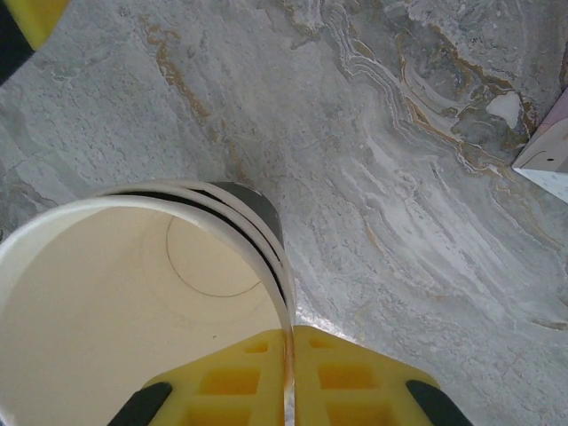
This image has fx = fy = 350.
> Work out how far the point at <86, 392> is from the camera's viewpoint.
roughly 116 mm
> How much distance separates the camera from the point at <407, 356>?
roughly 244 mm
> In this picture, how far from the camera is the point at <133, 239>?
roughly 137 mm
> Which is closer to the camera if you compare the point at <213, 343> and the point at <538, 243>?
the point at <213, 343>
